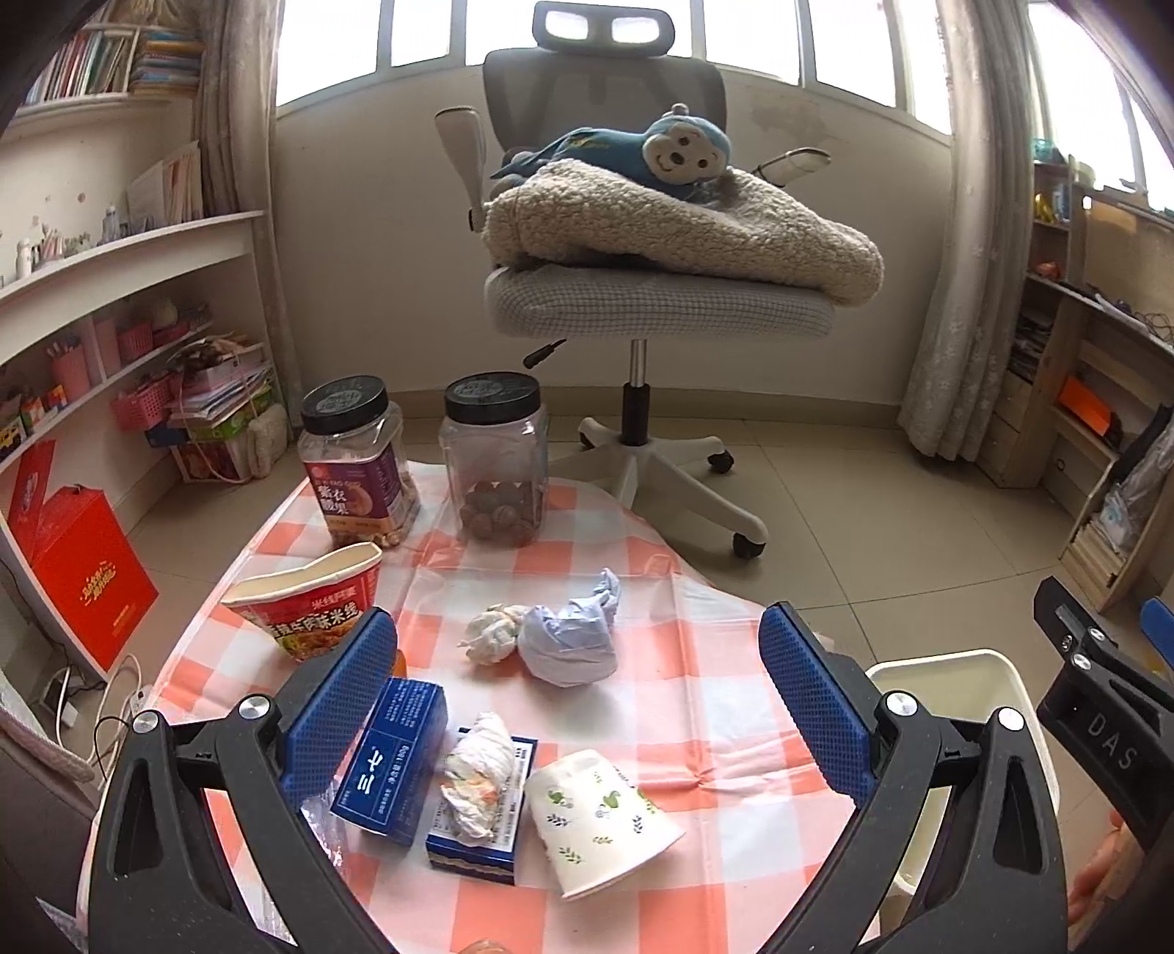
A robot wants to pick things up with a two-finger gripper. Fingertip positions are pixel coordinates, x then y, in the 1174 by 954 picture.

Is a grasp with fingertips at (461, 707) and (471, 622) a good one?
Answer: No

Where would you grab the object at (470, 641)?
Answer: [[543, 684], [565, 595]]

